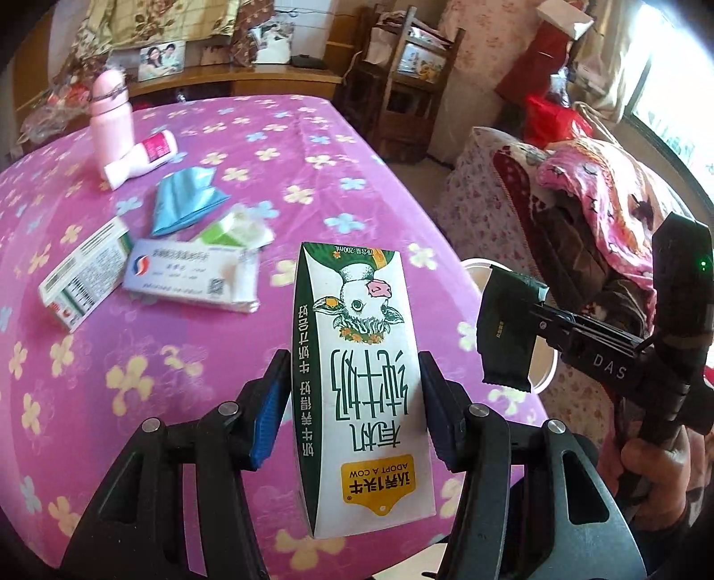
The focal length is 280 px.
Give the 3D distance separating the carton @ x=357, y=357 and pixel x=418, y=219. Answer in mm. Format: JSON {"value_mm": 294}
Say the depth of the carton @ x=357, y=357. Answer in mm. Format: JSON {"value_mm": 99}
Which lies at the greater depth: pixel x=420, y=333 or pixel x=436, y=212? Format: JSON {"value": "pixel x=436, y=212"}
Work out how far pixel x=404, y=249 is from the camera's viewpoint. Answer in mm. Format: JSON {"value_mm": 309}
For this photo, is pixel x=257, y=64 or pixel x=418, y=219 closer to the camera? Format: JSON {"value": "pixel x=418, y=219"}
Tell me how far into the scene pixel x=295, y=241 sits, measured from the camera. Answer in mm. Format: JSON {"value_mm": 273}
